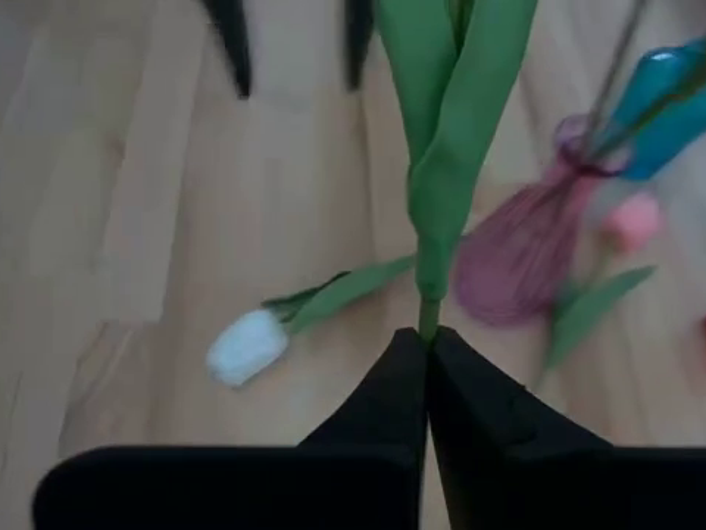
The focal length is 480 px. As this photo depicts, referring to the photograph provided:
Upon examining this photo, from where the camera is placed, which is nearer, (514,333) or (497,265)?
(497,265)

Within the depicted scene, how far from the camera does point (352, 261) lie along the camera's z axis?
0.326 metres

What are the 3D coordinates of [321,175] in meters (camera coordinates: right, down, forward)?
(-0.023, -0.066, 0.356)

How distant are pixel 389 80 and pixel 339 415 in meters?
0.380

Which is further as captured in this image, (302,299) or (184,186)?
(184,186)

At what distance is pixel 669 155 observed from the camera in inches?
13.35

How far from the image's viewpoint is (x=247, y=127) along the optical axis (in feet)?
1.230

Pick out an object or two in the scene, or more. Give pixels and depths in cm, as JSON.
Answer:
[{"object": "green-leaved tulip", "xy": [452, 133], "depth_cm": 8.9}]

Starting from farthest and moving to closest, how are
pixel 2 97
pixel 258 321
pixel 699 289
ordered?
pixel 2 97, pixel 699 289, pixel 258 321

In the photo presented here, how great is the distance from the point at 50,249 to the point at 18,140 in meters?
0.102

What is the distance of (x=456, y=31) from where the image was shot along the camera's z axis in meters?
0.086

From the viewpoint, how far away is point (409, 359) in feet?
0.278

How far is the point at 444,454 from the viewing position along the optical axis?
0.085 meters

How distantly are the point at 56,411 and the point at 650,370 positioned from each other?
360mm

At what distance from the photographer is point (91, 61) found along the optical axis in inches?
15.81

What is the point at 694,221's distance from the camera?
348 mm

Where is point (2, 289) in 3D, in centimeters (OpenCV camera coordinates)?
(-21.9, 1.5, 31.1)

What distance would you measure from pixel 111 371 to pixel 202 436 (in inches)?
2.70
